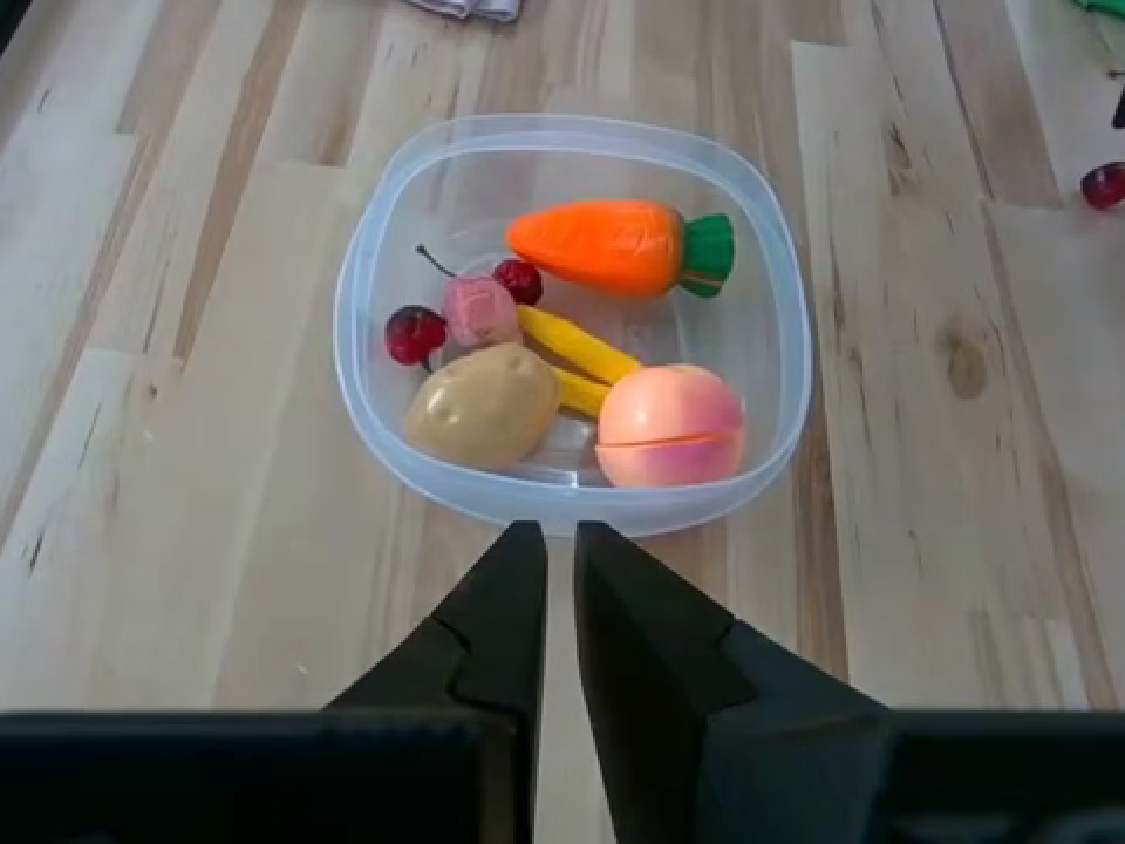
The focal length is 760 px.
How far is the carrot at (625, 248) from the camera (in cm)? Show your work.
Real span ≈ 8.8 cm
Edge pixels: (514, 248), (732, 248)
Apparent span = 732 - 514 = 218 px
Depth = focal length * real span / apparent span = 760 * 8.8 / 218 = 30.7 cm
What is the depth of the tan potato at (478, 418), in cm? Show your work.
Real span ≈ 4.8 cm
Edge pixels: (457, 462), (516, 344)
Apparent span = sqrt((516 - 457)^2 + (462 - 344)^2) = 132 px
Depth = focal length * real span / apparent span = 760 * 4.8 / 132 = 27.6 cm
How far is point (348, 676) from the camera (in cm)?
26.5
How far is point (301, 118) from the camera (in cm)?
37.7
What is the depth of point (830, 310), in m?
0.347
